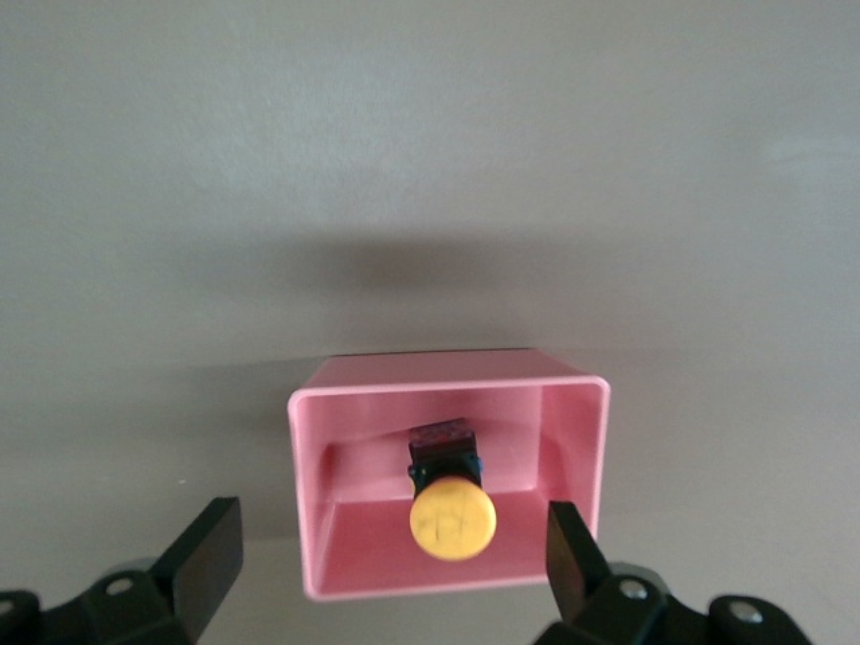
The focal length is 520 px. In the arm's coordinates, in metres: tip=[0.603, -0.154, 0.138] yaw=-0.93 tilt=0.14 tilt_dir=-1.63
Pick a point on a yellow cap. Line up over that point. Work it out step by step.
Yellow cap: at (452, 519)
Going straight down, the gripper lands at: (385, 380)
Gap right in the image ~ 0.026 m
Gap up in the image ~ -0.039 m
Image right, in the arm's axes = (cos(yaw), sin(yaw)) = (cos(-0.93), sin(-0.93)) = (0.598, -0.802)
Image up, in the arm's axes = (-sin(yaw), cos(yaw)) = (0.802, 0.598)
Move = gap right * image right + gap up * image up = 0.026 * (0.598, -0.802) + (-0.039) * (0.802, 0.598) = (-0.016, -0.044) m
New position = tip + move = (0.603, -0.154) + (-0.016, -0.044) = (0.587, -0.198) m
Distance to move = sqrt((-0.016)**2 + (-0.044)**2) = 0.047 m
Lined up to begin with (within 0.02 m)? 0.047 >= 0.02, so no
